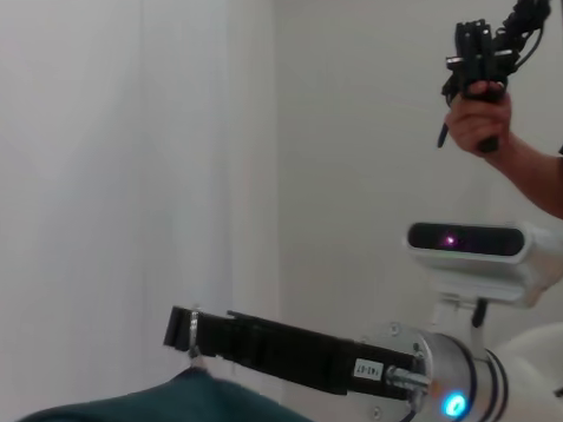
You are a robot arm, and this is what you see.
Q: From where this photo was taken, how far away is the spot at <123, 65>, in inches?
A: 37.0 in
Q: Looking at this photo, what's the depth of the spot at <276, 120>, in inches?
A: 67.7 in
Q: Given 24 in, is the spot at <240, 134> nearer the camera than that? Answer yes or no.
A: no
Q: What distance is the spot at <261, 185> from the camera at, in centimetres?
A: 156.8 cm
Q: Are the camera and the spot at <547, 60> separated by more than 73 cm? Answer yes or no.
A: yes
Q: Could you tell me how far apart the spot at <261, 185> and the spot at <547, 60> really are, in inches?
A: 28.1 in
